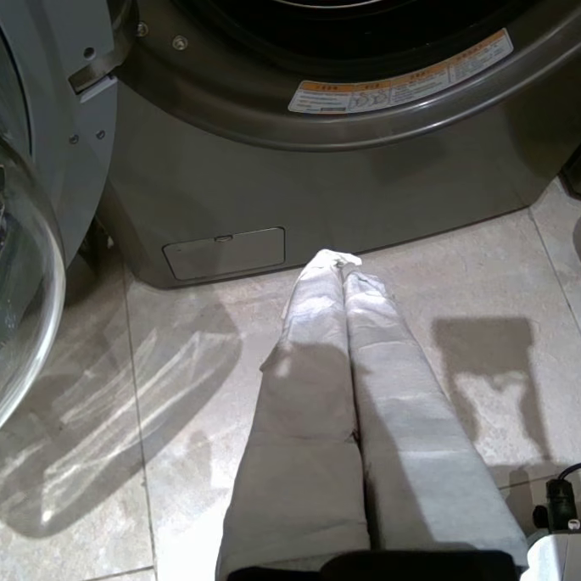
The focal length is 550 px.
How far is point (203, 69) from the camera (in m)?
0.486
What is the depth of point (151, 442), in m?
0.753
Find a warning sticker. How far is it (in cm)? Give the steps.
Location: (321, 98)
Opposite edges: (288, 109), (512, 51)
Size in pixels = sqrt((512 - 288)^2 + (109 - 51)^2) = 231 px
Physical size ≈ 23.7 cm
Distance from the camera = focal length * physical size / size in pixels = 550 * 23.7 / 231 = 56.4 cm
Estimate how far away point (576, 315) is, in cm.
82.6
